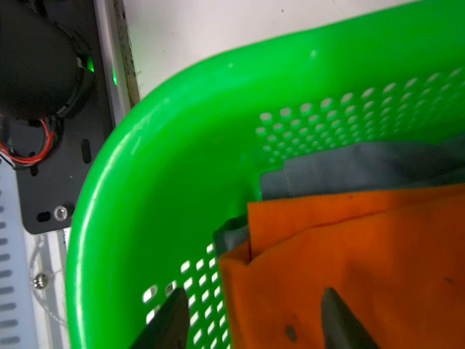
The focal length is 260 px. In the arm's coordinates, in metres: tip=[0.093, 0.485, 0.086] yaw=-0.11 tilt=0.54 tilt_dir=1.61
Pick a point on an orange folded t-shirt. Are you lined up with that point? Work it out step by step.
Orange folded t-shirt: at (442, 284)
Spot straight below the gripper: (258, 274)
Error right in the picture ≈ 0.089 m
Error up in the picture ≈ -0.005 m
Picture right, in the arm's axes = (cos(yaw), sin(yaw)) = (cos(-0.11), sin(-0.11)) = (0.994, -0.110)
Picture up, in the arm's axes = (-sin(yaw), cos(yaw)) = (0.110, 0.994)
Move = error right × picture right + error up × picture up = 0.089 × (0.994, -0.110) + (-0.005) × (0.110, 0.994) = (0.088, -0.015) m
Target = tip + move = (0.093, 0.485) + (0.088, -0.015) = (0.181, 0.470) m
Distance to move = √(0.088² + (-0.015)²) = 0.089 m
Lined up (within 0.02 m)? 0.089 ≥ 0.02, so no
